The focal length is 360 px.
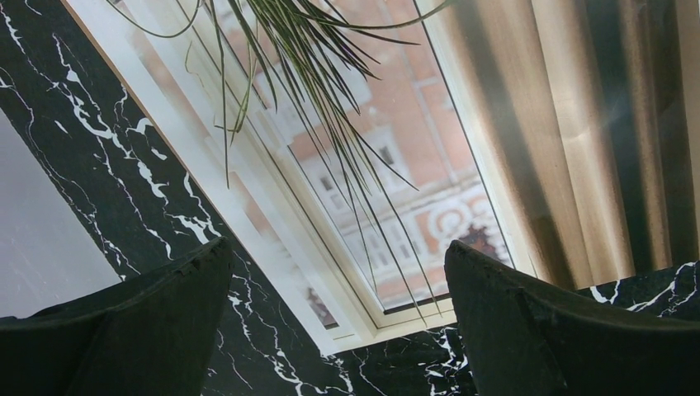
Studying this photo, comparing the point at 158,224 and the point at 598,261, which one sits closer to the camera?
the point at 598,261

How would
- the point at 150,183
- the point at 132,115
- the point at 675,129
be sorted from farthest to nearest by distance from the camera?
the point at 150,183 > the point at 132,115 > the point at 675,129

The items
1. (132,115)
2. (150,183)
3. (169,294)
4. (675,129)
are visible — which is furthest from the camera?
(150,183)

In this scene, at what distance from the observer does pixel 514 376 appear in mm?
89

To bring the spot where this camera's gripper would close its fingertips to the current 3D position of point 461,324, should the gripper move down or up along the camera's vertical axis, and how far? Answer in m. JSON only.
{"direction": "down", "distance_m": 0.026}

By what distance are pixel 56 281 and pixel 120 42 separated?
218 mm

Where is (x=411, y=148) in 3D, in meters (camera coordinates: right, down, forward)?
(0.040, -0.032, 0.213)

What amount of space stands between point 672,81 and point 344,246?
0.204m

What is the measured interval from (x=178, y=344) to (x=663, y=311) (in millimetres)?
311

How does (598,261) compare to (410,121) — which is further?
(598,261)

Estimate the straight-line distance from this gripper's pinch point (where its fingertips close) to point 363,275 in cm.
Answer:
11.9

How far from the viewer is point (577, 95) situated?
18.7cm

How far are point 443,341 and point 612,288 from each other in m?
0.127

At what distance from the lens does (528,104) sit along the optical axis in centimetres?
19.2

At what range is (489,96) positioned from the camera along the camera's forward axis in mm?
193

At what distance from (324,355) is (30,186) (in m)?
0.270

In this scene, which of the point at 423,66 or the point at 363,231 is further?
the point at 363,231

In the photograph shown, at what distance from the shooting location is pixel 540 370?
0.254 feet

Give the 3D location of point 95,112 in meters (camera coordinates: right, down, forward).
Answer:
(-0.163, -0.059, 0.231)

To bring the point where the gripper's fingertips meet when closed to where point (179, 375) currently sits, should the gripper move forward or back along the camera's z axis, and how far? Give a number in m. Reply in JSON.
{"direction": "back", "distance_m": 0.049}

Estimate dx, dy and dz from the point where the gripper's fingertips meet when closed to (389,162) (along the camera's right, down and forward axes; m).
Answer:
(0.030, -0.041, 0.069)

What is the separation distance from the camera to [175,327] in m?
0.098

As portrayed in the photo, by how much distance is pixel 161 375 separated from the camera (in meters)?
0.091

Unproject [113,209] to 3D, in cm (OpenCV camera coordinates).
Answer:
(-17.4, 0.5, 26.7)

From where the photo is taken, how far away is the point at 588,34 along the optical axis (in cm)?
17.4

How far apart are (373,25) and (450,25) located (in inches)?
1.53

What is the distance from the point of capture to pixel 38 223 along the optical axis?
282 millimetres
